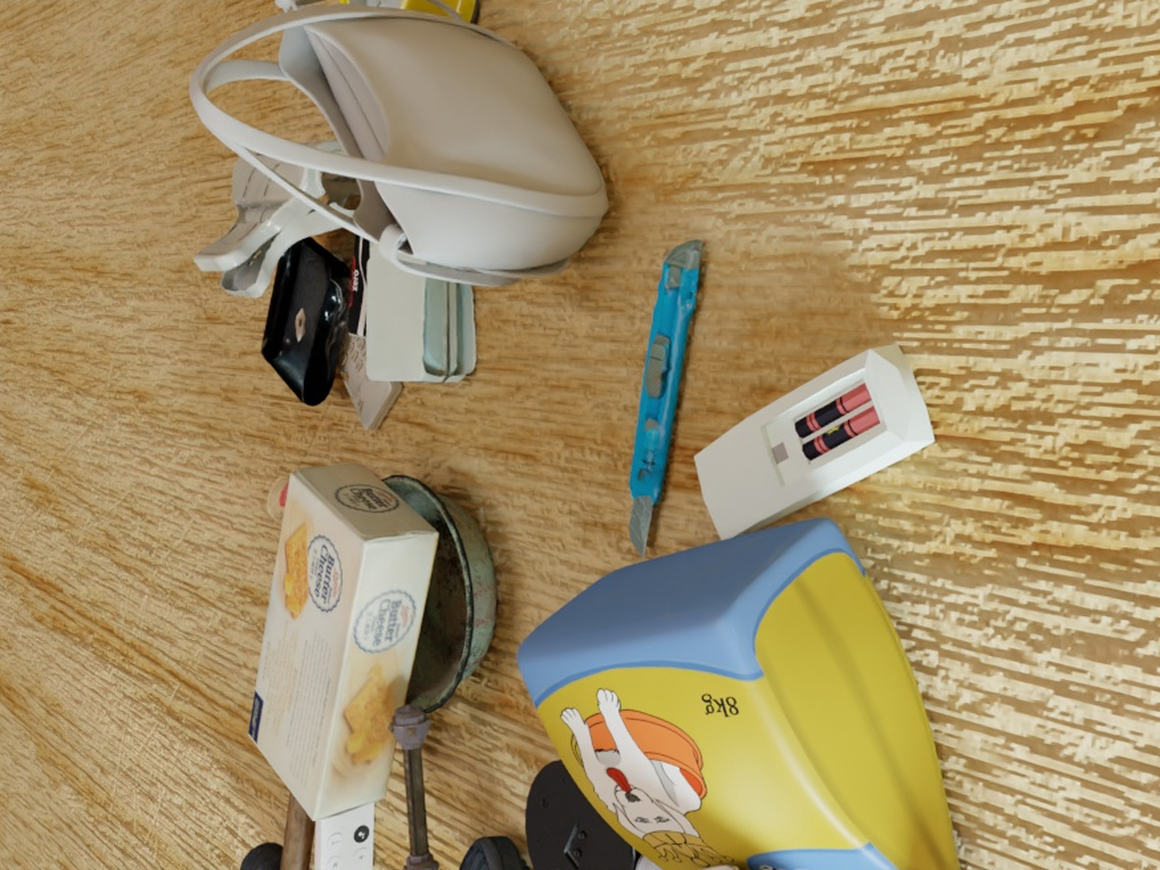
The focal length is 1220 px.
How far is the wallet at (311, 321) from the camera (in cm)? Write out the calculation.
Endpoints: (323, 246), (295, 396)
Physical span ≈ 11.5 cm
Apparent span = √((323 − 295)² + (396 − 246)²) = 153 px
Distance = focal length × physical span / apparent span = 1220 × 11.5 / 153 = 91.7 cm
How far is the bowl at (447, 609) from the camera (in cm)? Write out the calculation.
Endpoints: (406, 475), (430, 713)
Physical span ≈ 16.0 cm
Apparent span = √((430 − 406)² + (713 − 475)²) = 239 px
Distance = focal length × physical span / apparent span = 1220 × 16.0 / 239 = 81.7 cm
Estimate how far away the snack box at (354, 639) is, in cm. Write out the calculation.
Endpoints: (365, 467), (314, 819)
Physical span ≈ 23.5 cm
Apparent span = √((365 − 314)² + (819 − 467)²) = 356 px
Distance = focal length × physical span / apparent span = 1220 × 23.5 / 356 = 80.5 cm
